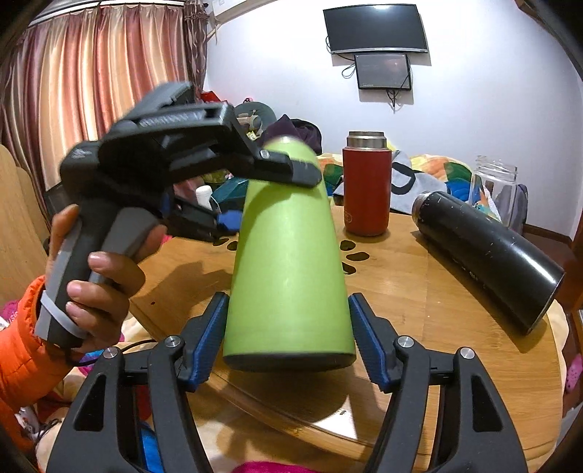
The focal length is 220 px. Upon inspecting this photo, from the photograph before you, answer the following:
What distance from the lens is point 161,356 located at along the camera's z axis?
0.209 ft

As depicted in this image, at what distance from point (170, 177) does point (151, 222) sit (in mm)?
31

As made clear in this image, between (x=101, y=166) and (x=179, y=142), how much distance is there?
0.171ft

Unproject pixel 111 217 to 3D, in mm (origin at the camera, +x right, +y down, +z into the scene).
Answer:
(-110, -15, 110)

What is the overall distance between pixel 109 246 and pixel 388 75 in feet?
5.876

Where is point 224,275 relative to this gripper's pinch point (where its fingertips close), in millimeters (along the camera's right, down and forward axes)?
(-68, 0, 104)

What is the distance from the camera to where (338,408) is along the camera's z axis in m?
0.099

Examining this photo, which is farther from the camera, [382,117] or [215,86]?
[215,86]

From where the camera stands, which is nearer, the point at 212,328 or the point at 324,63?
the point at 212,328

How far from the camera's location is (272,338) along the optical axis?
0.258 ft

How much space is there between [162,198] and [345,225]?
225mm

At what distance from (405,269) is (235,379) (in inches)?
7.23

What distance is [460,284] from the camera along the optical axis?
16.9 cm

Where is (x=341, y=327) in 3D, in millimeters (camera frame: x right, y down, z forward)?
(23, 36, 87)

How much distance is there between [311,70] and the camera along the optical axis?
4.741ft

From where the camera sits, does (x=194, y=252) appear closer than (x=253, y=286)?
No

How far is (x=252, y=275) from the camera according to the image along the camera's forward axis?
101 millimetres

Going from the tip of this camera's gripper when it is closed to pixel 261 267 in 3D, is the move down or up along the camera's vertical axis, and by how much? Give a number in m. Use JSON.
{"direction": "up", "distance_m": 0.025}

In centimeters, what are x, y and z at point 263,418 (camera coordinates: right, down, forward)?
(-1.3, 10.1, 9.9)

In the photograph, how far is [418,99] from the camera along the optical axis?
3.917ft

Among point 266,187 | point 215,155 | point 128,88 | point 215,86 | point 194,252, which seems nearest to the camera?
point 215,155

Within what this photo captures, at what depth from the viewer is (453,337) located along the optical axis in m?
0.123

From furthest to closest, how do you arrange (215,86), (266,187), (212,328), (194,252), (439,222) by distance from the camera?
(215,86) → (194,252) → (439,222) → (266,187) → (212,328)

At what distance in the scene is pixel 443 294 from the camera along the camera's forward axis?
165 mm

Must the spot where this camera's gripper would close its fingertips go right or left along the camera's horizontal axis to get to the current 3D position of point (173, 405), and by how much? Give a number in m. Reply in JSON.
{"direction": "left", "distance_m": 0.033}

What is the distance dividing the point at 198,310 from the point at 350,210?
208mm

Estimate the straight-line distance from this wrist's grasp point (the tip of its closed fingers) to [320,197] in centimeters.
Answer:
6.7
